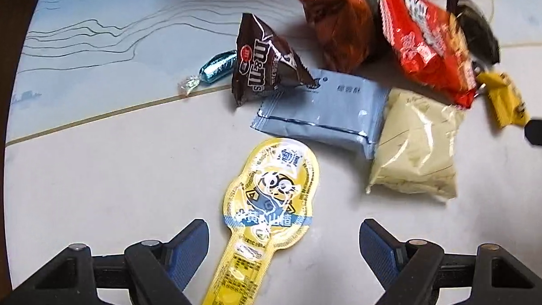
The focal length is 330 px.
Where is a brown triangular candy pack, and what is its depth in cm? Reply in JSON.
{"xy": [261, 63], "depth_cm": 21.4}
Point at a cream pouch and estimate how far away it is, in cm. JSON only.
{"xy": [417, 147], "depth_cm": 19.3}
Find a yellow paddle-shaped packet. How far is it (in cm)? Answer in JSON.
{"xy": [264, 210], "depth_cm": 19.7}
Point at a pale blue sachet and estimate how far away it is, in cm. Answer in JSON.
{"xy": [324, 112], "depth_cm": 22.1}
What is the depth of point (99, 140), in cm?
21.6
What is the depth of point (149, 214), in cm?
19.9
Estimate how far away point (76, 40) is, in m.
0.253
